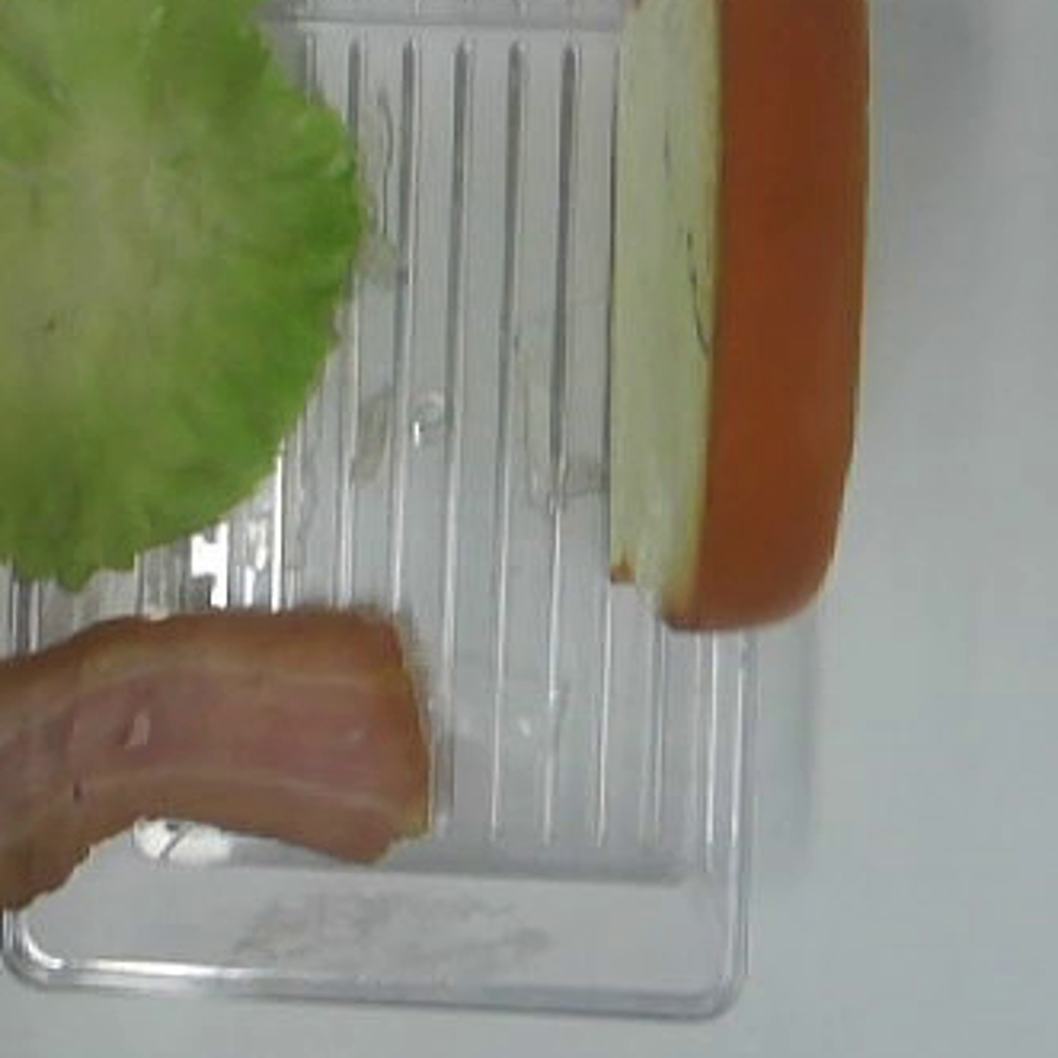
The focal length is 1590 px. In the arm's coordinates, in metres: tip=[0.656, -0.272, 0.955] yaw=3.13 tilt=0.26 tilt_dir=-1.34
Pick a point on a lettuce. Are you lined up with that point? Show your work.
Lettuce: pixel (71, 241)
Where the gripper would land: (599, 487)
Error right in the image ≈ -0.094 m
Error up in the image ≈ 0.049 m
Image right, in the arm's axes = (cos(yaw), sin(yaw)) = (cos(3.13), sin(3.13)) = (-1.000, 0.012)
Image up, in the arm's axes = (-sin(yaw), cos(yaw)) = (-0.012, -1.000)
Move = error right × image right + error up × image up = -0.094 × (-1.000, 0.012) + 0.049 × (-0.012, -1.000) = (0.093, -0.050) m
Goal = tip + move = (0.656, -0.272) + (0.093, -0.050) = (0.749, -0.322) m
Distance to move = √(0.093² + (-0.050)²) = 0.106 m
Lined up (within 0.02 m)? 0.106 ≥ 0.02, so no
